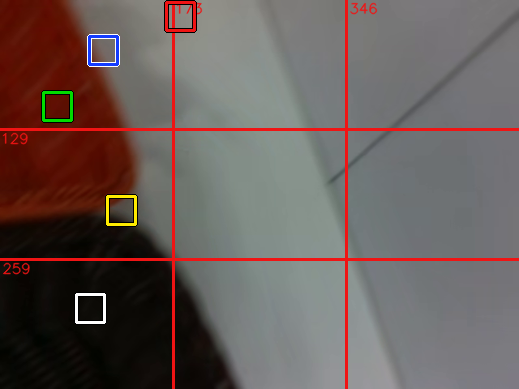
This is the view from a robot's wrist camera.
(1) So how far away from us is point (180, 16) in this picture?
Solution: 52.0 cm.
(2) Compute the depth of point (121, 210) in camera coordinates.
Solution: 37.5 cm.
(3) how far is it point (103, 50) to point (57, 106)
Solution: 13.1 cm.
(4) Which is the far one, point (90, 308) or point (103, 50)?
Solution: Point (103, 50).
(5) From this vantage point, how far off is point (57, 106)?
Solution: 33.3 cm.
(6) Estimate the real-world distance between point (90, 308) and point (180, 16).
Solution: 33.1 cm.
